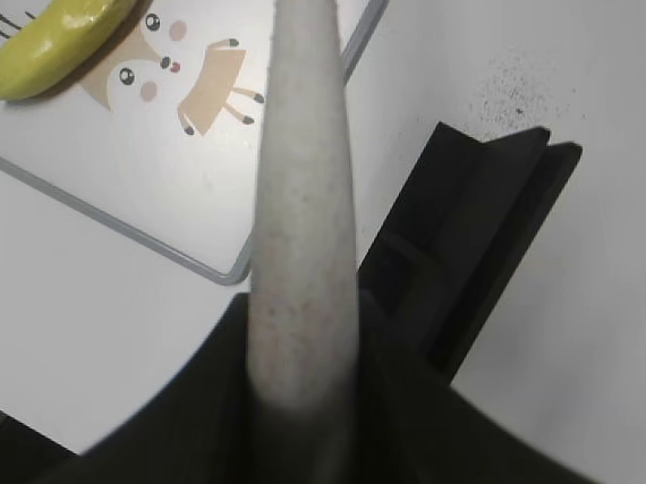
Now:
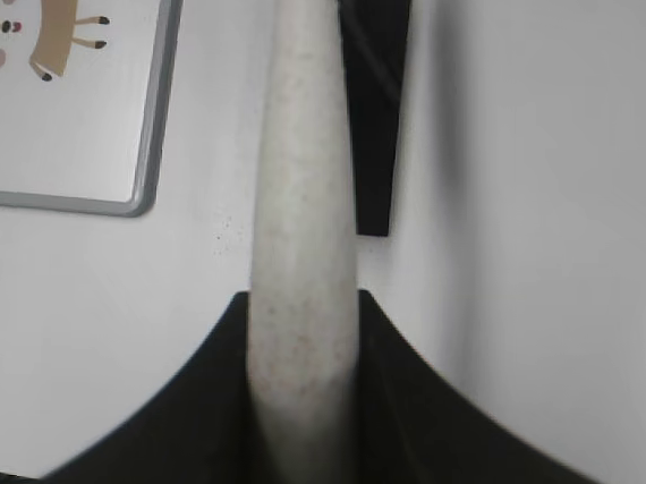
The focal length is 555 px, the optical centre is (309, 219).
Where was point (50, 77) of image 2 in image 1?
[192, 132]
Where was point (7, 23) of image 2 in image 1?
[167, 59]
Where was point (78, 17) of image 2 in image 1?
[237, 84]
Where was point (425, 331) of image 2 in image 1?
hidden
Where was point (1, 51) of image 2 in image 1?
[154, 85]
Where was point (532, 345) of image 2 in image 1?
out of view
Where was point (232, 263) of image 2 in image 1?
hidden
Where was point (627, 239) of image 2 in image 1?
[624, 478]
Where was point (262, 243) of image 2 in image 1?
moved
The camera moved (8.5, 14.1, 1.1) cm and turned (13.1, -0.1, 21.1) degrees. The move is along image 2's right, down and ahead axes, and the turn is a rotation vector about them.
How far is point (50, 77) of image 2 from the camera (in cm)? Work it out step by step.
In image 1: (192, 132)
Lens distortion: small
Corrected for the turn = (192, 132) rotated by (-13.1, 0.1, -21.1) degrees = (193, 305)
Shift in y = 305 - 77 = 228 px
Pixels from centre = 305 - 219 = 86 px
Depth = (focal length · move down - pixels from centre · move ahead) / shift = (555 · 14.1 - 86 · 1.1) / 228 = (7825.5 - 94.6) / 228 = 7730.9 / 228 = 33.9 cm
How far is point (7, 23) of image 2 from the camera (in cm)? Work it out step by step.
In image 1: (167, 59)
Lens distortion: small
Corrected for the turn = (167, 59) rotated by (-13.1, 0.1, -21.1) degrees = (148, 247)
Shift in y = 247 - 23 = 224 px
Pixels from centre = 247 - 219 = 28 px
Depth = (focal length · move down - pixels from centre · move ahead) / shift = (555 · 14.1 - 28 · 1.1) / 224 = (7825.5 - 30.8) / 224 = 7794.7 / 224 = 34.8 cm
